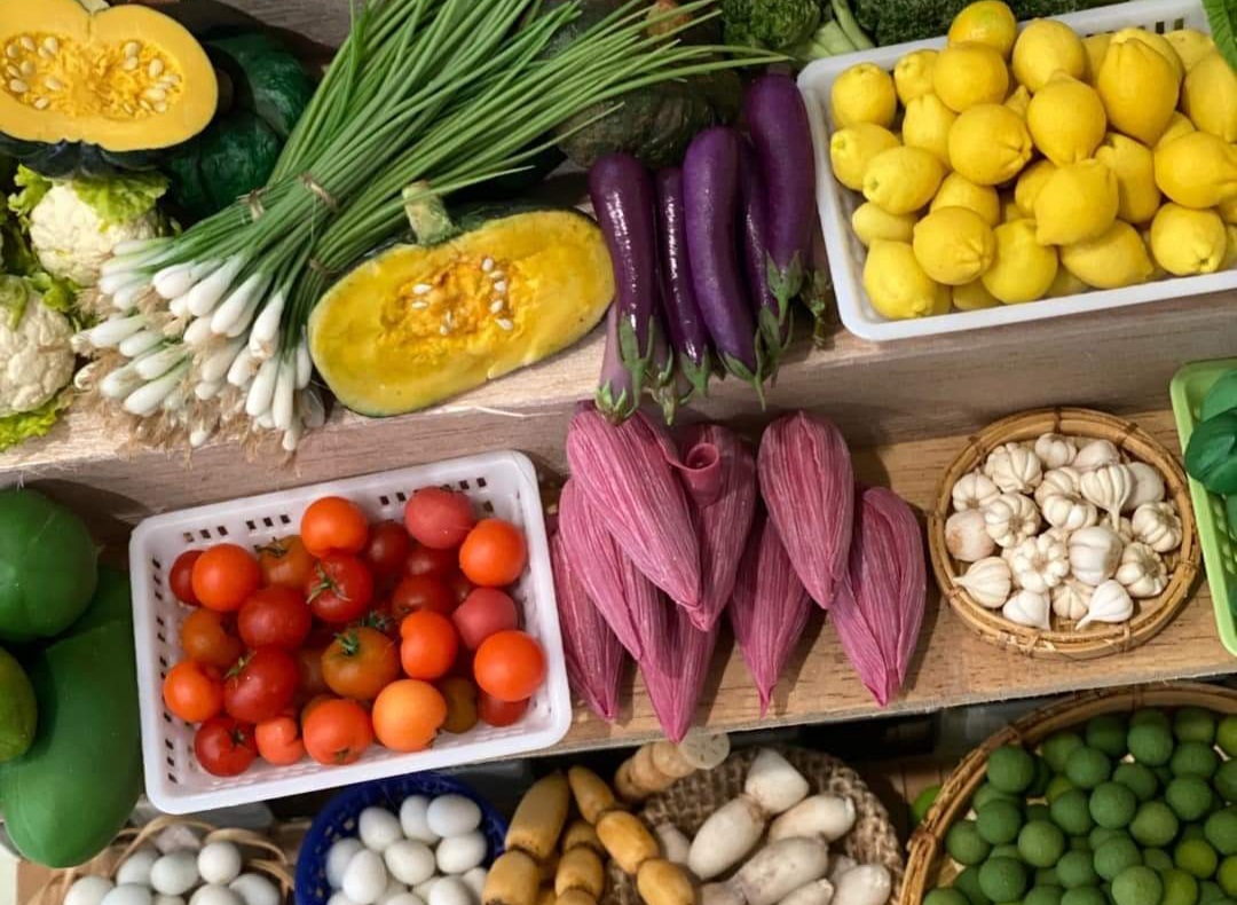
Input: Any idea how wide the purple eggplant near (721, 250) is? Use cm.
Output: 4 centimeters.
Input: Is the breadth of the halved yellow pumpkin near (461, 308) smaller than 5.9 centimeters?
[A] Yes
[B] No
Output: B
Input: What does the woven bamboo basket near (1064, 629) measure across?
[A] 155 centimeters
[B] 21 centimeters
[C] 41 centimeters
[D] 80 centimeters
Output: B
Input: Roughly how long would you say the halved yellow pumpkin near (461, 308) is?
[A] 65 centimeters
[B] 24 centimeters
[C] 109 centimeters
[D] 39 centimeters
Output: B
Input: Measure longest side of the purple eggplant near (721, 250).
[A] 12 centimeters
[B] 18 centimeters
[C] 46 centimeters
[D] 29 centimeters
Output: B
